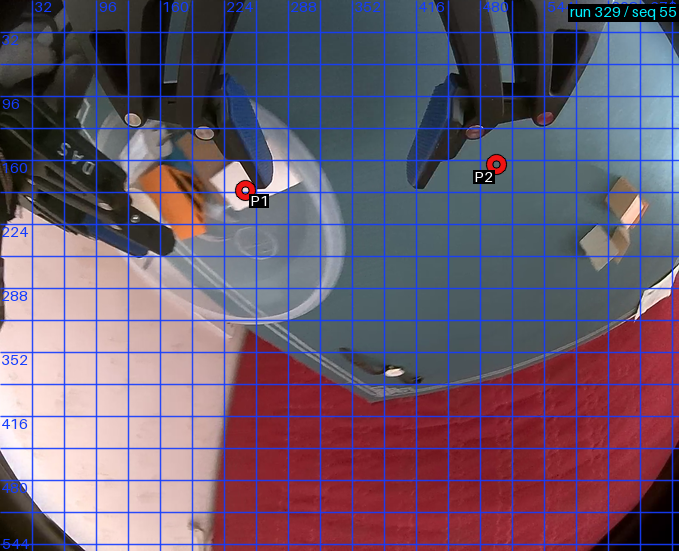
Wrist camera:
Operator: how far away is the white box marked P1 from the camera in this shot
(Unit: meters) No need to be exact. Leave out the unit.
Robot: 0.15
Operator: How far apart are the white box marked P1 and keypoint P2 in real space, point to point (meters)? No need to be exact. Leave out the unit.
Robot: 0.16
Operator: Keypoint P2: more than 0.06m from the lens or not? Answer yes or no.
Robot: Yes
